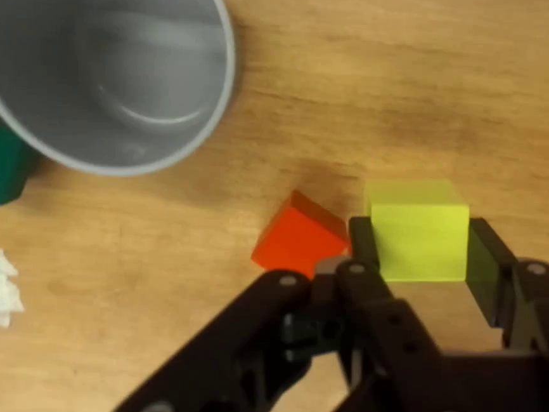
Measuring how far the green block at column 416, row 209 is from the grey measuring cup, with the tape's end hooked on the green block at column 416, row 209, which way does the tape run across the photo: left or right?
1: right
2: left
2: left
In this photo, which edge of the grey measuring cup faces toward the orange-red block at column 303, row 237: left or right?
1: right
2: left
1: right
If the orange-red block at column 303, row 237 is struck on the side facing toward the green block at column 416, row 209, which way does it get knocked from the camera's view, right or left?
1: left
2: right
1: left
